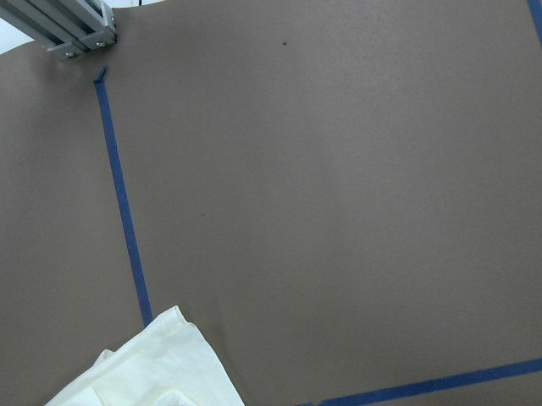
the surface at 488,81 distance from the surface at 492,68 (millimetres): 13
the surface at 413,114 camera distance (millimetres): 343
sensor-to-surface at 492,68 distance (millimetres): 336
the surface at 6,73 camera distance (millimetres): 407
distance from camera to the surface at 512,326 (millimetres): 318
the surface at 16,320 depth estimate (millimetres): 383
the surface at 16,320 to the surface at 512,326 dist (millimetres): 452
